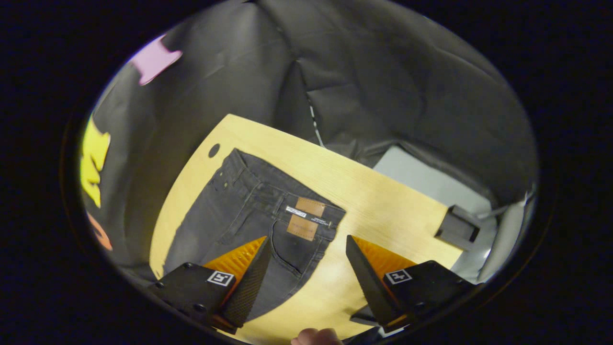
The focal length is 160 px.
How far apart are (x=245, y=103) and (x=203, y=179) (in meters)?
0.37

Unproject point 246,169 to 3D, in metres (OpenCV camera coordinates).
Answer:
(-0.114, -0.015, 0.277)

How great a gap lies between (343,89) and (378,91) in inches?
6.82

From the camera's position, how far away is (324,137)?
963 mm

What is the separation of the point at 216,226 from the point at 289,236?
16.5 centimetres

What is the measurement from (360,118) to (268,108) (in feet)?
1.71

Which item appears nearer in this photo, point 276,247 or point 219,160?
point 276,247

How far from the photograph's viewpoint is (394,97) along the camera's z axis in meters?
0.56

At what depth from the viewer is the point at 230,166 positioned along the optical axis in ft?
1.00

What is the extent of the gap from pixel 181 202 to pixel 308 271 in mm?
439

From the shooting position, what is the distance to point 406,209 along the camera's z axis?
0.18 m

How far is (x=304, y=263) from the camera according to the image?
0.17 m

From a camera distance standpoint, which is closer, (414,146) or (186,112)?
(186,112)

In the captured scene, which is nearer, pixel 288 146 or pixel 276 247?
pixel 276 247

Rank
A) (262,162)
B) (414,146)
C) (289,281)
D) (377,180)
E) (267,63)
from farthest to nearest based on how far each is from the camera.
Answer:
(414,146) → (267,63) → (262,162) → (377,180) → (289,281)

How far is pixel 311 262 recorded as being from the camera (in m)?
0.17

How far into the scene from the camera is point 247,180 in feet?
0.86

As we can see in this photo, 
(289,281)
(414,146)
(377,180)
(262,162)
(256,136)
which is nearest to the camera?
(289,281)

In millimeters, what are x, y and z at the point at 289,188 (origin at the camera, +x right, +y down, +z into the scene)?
(-27, 20, 231)

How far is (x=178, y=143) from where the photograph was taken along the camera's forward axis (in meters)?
0.39

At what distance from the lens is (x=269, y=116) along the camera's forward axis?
0.60 metres

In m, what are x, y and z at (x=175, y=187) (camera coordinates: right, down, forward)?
(-0.480, 0.047, 0.409)

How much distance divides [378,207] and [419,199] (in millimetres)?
67
